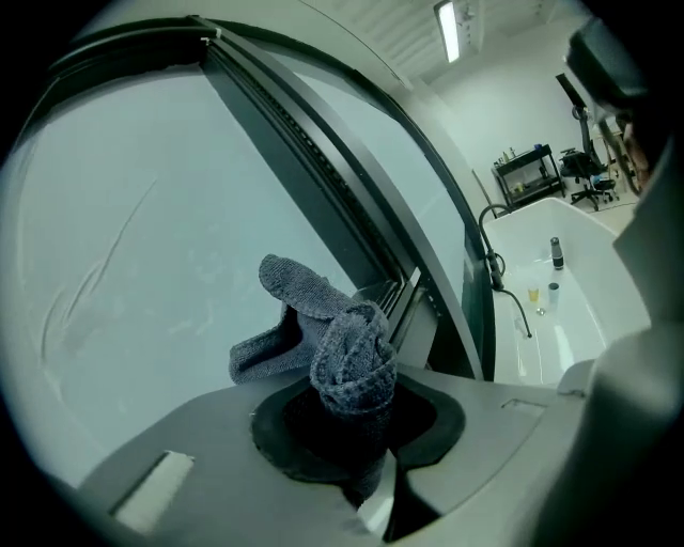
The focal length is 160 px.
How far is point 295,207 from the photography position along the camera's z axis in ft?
0.668

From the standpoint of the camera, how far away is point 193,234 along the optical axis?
0.124 meters

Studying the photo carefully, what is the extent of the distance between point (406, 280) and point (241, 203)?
0.227m

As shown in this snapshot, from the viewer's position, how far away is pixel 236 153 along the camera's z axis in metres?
0.163

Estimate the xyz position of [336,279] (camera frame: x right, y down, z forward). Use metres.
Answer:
(-0.009, 0.006, 0.220)

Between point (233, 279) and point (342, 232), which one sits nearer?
point (233, 279)

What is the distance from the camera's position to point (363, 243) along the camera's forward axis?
0.208 m

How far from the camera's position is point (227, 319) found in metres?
0.131

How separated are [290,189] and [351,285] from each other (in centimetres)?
16.3

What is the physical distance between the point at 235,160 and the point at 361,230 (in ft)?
0.633

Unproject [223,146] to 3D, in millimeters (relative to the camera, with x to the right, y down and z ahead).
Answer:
(-159, -172, 151)

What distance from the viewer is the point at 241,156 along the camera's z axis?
0.166 m

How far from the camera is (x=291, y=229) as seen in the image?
0.194 meters

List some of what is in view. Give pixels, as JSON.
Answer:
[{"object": "cloth", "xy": [340, 347]}]

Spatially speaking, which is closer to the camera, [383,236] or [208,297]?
[208,297]

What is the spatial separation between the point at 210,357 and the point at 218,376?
20 millimetres

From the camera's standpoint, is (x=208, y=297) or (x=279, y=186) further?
(x=279, y=186)

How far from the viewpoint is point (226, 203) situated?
149 mm
